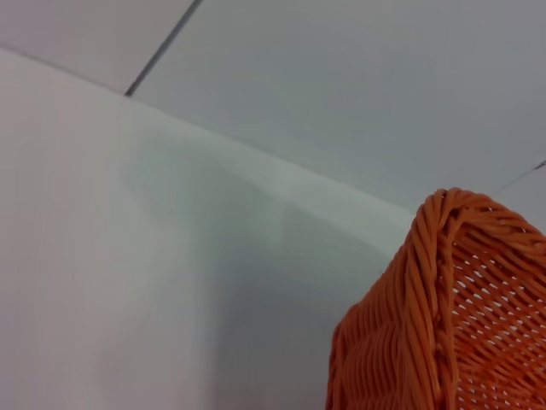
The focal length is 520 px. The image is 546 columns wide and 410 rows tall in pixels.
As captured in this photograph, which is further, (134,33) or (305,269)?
(305,269)

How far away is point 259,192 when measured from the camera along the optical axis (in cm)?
42.7

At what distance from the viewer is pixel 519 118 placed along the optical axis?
44.5 centimetres

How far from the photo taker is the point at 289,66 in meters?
0.365

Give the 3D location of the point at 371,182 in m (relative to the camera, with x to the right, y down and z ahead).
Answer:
(0.103, -0.025, 0.516)

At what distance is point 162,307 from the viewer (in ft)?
1.023

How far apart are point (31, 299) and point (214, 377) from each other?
0.112 metres

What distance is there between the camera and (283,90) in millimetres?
387

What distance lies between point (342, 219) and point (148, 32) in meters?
0.244

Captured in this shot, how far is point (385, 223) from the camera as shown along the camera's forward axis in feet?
1.725

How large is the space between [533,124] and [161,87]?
1.039 ft

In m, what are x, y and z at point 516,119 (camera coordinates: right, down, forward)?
(0.211, -0.075, 0.446)

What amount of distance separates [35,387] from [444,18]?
1.045 ft

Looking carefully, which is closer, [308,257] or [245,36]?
[245,36]

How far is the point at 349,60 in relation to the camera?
1.200ft

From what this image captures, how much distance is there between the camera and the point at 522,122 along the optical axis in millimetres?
450

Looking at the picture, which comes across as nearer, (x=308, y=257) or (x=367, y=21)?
(x=367, y=21)

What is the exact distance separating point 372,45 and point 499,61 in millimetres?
101

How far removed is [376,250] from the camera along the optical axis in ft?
1.610

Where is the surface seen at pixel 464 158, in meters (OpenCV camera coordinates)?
(0.185, -0.046, 0.492)

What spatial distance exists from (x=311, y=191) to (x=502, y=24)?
0.661 ft
